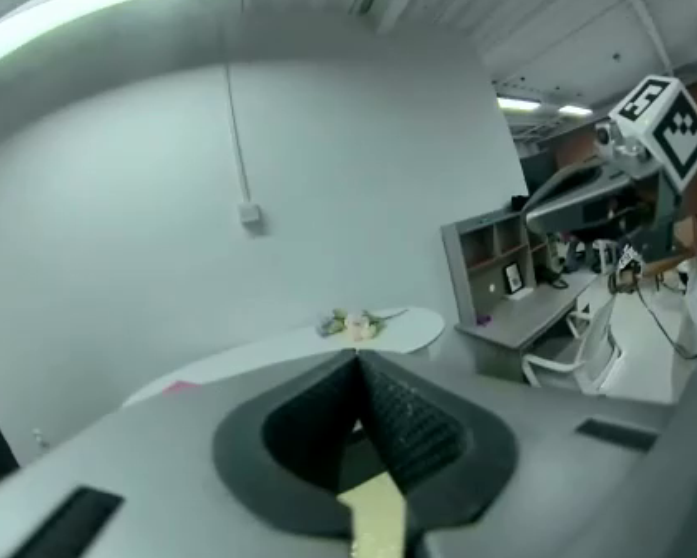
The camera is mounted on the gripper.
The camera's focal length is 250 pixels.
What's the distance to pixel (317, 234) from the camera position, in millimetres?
1188 mm or so.
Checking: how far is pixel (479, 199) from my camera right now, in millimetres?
Estimated at 1496 mm.
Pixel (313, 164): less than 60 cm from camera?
No.
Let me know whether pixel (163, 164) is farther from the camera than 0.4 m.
Yes.
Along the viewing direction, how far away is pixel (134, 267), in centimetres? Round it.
Pixel (134, 267) sits about 95 cm away.
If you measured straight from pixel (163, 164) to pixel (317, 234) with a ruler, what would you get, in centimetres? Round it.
roughly 82 cm
